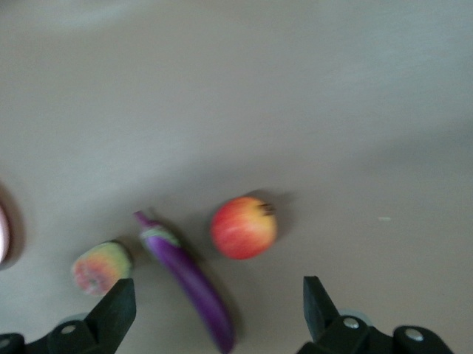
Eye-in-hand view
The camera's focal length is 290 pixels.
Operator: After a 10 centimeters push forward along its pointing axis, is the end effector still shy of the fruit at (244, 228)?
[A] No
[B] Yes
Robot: [B]
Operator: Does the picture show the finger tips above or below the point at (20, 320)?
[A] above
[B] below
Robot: [A]
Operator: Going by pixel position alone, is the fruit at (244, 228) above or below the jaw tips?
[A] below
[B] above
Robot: [B]
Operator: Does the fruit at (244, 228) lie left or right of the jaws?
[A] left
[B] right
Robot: [B]
